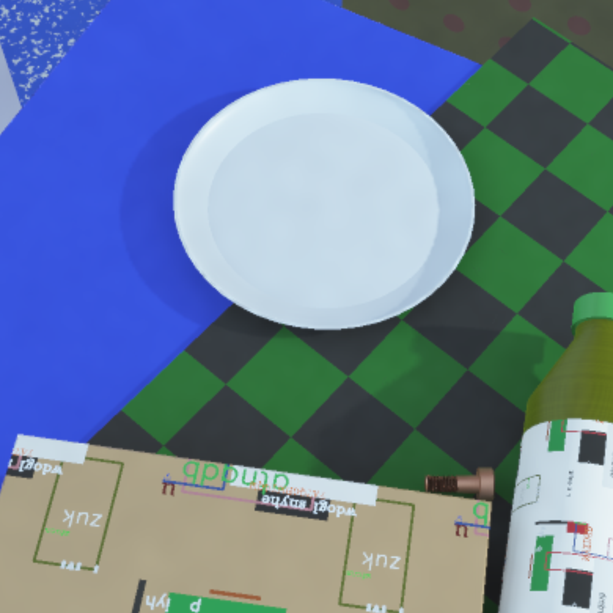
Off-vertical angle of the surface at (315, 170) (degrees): 90
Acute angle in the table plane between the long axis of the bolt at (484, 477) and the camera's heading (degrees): 90
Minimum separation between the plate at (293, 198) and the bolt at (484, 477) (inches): 3.1
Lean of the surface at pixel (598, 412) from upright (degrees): 82
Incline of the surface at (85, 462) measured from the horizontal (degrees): 0
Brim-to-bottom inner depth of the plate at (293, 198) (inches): 0.3
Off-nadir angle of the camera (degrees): 29
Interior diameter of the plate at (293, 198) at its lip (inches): 5.8
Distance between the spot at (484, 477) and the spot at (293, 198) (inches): 7.0
